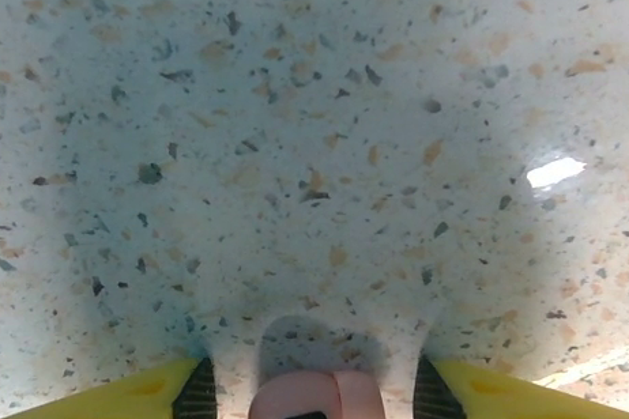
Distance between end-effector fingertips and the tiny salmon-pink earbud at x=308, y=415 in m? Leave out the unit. 0.012
